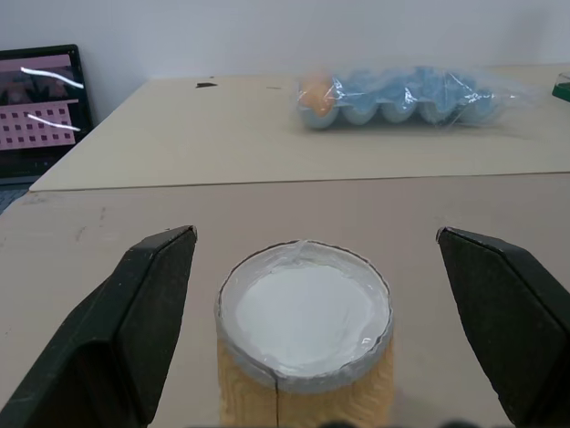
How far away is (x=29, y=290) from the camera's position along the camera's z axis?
0.222 metres

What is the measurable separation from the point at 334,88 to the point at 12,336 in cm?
36.9

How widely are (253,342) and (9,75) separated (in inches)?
29.91

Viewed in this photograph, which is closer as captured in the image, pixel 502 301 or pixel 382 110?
pixel 502 301

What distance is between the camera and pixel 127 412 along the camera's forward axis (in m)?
0.065

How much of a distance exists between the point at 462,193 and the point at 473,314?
9.66 inches

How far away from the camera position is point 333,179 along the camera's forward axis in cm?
33.2

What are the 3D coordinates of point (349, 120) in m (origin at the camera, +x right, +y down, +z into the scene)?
(0.075, -0.109, 0.417)

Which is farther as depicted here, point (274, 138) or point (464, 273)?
point (274, 138)

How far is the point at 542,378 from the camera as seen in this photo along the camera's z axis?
6.2 cm

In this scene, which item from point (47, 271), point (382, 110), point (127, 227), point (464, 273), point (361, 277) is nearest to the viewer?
point (464, 273)

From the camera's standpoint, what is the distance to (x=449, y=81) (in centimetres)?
41.6

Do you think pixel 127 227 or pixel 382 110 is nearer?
pixel 127 227

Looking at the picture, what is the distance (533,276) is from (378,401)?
54mm

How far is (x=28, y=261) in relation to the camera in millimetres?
246

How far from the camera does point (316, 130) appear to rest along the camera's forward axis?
43.3cm

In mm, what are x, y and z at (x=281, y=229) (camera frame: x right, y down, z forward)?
(-3, 11, 269)

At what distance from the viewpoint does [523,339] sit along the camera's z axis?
6.6 cm

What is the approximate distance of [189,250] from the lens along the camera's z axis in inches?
3.98

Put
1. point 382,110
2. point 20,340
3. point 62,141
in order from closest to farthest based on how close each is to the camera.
point 20,340
point 382,110
point 62,141

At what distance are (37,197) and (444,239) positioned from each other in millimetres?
348

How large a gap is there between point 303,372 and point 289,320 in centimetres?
1.3

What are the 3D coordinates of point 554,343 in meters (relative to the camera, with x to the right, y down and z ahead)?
(0.045, 0.022, 0.059)
